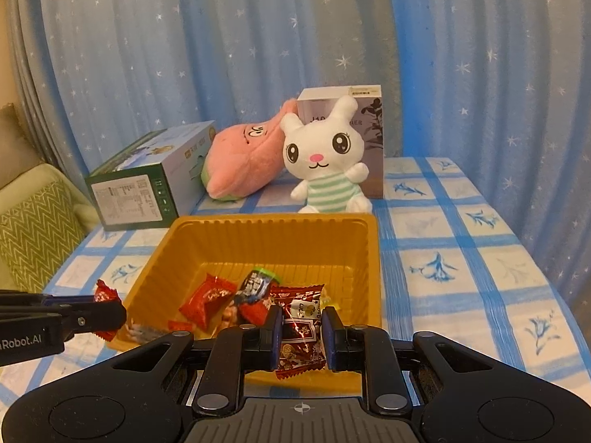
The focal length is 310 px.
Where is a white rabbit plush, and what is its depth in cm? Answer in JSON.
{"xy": [323, 153], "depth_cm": 41.1}
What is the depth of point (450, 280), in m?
0.35
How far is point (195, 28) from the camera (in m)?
0.65
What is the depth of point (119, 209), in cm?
51.5
